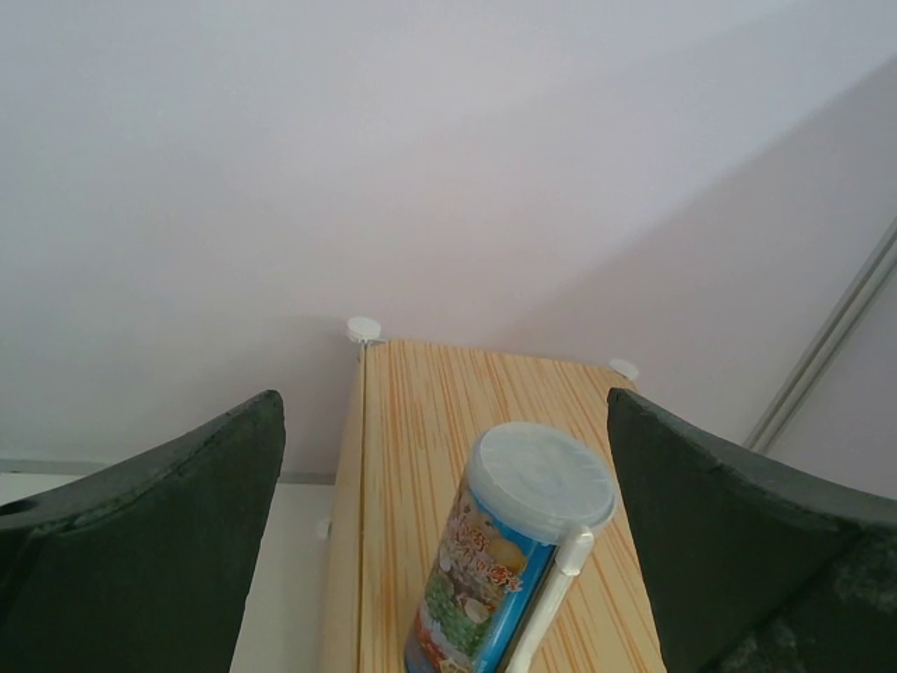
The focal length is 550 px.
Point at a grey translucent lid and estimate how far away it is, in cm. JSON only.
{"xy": [540, 480], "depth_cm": 22.3}
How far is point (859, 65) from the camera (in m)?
0.635
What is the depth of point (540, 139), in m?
0.609
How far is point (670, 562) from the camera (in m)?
0.108
